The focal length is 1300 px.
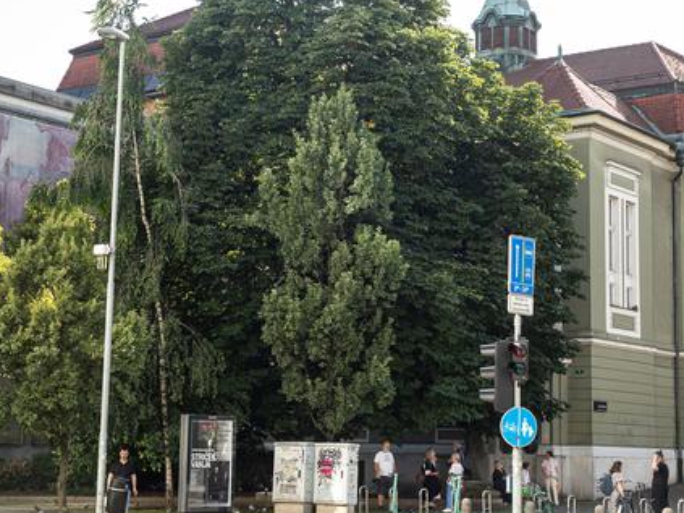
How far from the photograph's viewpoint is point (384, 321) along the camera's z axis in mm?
31149

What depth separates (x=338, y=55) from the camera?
31.9 meters

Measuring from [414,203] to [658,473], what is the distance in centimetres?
934

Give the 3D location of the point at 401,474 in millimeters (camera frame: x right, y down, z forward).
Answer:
(1909, 6966, 41720)

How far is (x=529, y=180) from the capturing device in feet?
116

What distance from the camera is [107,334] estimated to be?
25290 millimetres

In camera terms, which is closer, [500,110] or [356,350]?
[356,350]

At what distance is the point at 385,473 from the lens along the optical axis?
30.5 meters

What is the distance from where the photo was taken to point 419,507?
101 feet

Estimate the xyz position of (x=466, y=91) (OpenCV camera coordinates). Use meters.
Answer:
(3.29, -4.36, 34.32)

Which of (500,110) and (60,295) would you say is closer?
(60,295)

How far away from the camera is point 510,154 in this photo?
35.1 m

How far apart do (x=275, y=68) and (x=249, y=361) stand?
24.5ft

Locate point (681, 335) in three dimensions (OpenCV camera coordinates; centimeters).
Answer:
(1228, 286, 4727)

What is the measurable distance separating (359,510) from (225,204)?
821cm

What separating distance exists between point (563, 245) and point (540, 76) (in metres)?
10.8

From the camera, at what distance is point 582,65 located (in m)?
55.3

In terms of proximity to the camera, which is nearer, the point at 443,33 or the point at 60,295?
the point at 60,295

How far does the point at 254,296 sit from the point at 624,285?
17533 mm

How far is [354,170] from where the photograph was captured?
2958 centimetres

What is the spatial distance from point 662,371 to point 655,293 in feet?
9.03
